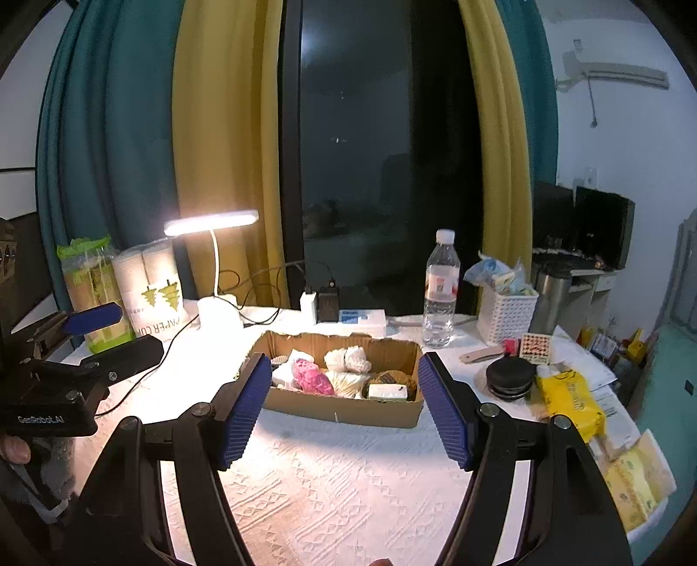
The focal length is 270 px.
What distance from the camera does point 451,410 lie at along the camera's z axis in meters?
0.080

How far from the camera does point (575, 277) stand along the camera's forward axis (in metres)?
1.094

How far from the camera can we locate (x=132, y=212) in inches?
22.29

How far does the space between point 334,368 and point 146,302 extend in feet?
1.349

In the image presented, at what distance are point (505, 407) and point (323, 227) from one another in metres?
0.791

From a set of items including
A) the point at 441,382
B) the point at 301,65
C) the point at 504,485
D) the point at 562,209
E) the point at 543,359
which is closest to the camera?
the point at 504,485

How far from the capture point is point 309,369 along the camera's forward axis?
1.105 ft

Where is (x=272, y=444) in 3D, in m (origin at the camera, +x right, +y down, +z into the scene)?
(-0.096, 0.215, 0.305)

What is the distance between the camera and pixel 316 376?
0.331 metres

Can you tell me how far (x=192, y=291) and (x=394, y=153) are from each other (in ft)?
2.760

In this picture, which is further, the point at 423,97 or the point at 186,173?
the point at 423,97

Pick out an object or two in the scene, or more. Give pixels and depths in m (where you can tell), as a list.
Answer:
- shallow cardboard box (343,412): 0.325 m
- water bottle (440,287)
- lit desk lamp (211,223): 0.374 m
- power strip (361,320): 0.568 m
- small white box (387,392): 0.312 m

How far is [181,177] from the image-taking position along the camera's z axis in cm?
56.6

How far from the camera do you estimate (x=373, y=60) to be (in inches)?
30.03

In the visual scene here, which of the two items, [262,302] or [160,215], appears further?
[262,302]

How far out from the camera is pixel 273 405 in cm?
35.3

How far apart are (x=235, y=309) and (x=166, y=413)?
282mm

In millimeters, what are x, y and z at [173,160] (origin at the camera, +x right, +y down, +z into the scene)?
(-471, -343, 571)
